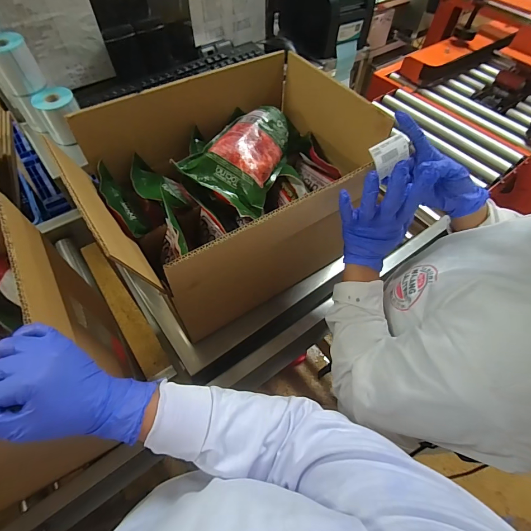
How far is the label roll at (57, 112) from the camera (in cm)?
62.3
